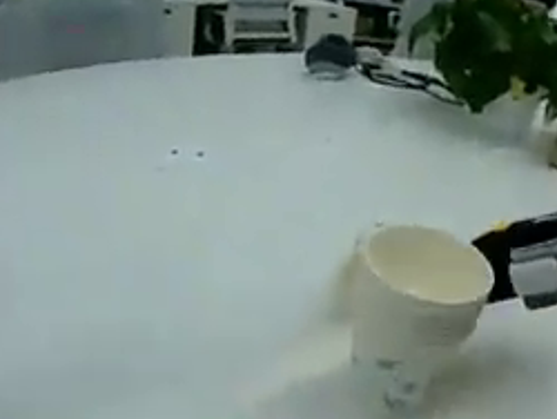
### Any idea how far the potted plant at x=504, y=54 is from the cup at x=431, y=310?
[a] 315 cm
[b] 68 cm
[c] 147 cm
b

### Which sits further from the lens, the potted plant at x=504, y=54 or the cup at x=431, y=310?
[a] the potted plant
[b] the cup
a

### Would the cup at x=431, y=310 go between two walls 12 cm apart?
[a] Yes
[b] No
a

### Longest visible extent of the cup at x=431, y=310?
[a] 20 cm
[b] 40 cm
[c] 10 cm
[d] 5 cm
c

